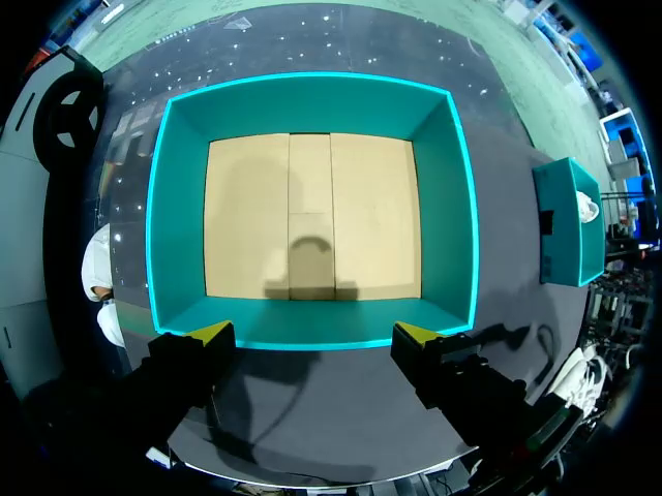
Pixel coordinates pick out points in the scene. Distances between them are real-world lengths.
Kindly provide the distance between the spot at pixel (289, 74) and the spot at pixel (265, 98). Roughly is fine. Reply in plain English.
Answer: The vector from the spot at pixel (289, 74) to the spot at pixel (265, 98) has a length of 50 mm.
Ranking the spot at pixel (490, 235) and the spot at pixel (289, 74) by distance from the camera, which comes out farther? Reply in plain English.
Answer: Between the spot at pixel (289, 74) and the spot at pixel (490, 235), the one that lies farther from the camera is the spot at pixel (490, 235).
the depth at the spot at pixel (238, 135)? Roughly is fine. Reply in plain English.
Answer: In this image, the depth of the spot at pixel (238, 135) is roughly 311 mm.
